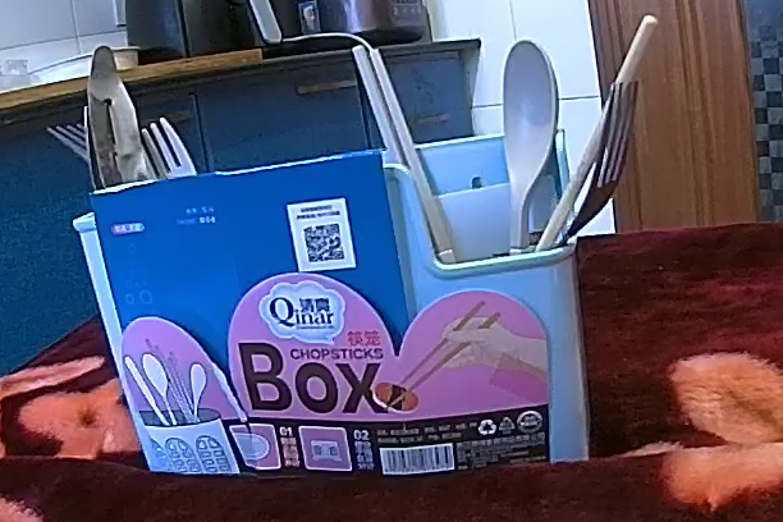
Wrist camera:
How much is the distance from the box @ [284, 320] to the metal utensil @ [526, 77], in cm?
The metal utensil @ [526, 77] lies at a distance from the box @ [284, 320] of about 12.7 centimeters.
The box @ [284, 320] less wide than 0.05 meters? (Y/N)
N.
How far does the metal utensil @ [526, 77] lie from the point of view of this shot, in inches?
The metal utensil @ [526, 77] lies at roughly 11.1 inches from the camera.
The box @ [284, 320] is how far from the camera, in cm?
The camera sees the box @ [284, 320] at a depth of 26.6 centimeters.
